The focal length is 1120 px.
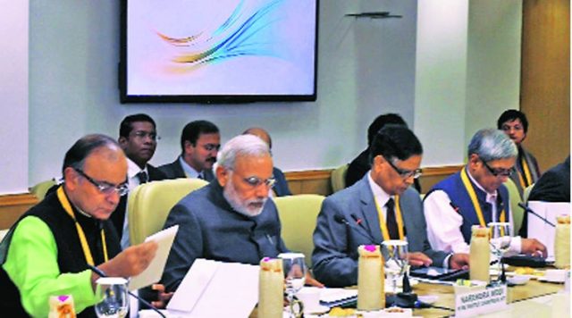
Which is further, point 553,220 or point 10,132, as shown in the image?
point 10,132

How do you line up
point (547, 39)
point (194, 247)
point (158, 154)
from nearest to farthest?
1. point (194, 247)
2. point (158, 154)
3. point (547, 39)

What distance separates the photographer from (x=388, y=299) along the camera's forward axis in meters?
3.72

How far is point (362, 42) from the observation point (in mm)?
8328

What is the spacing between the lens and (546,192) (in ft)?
18.0

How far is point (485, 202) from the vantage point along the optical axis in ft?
16.6

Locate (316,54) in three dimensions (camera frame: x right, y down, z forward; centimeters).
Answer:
(22, -73, 788)

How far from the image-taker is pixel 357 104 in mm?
8359

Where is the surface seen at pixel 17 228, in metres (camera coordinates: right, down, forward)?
(-0.80, 0.21, 3.35)

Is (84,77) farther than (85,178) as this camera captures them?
Yes

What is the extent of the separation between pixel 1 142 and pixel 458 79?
165 inches

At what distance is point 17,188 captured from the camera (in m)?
5.89

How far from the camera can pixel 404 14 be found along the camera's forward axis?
849 centimetres

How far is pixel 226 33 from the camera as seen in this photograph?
23.5 ft

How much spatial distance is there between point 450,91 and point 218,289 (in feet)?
18.5

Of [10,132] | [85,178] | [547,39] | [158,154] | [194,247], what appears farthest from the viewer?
[547,39]

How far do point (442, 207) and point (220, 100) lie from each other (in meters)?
2.51

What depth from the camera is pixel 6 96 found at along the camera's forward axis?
227 inches

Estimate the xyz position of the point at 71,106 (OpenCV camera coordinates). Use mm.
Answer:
(-1203, -294, 6316)

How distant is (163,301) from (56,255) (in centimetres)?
42

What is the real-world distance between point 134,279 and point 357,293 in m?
0.79

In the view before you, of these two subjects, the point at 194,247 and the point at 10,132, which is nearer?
the point at 194,247

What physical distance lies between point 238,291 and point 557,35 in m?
7.26
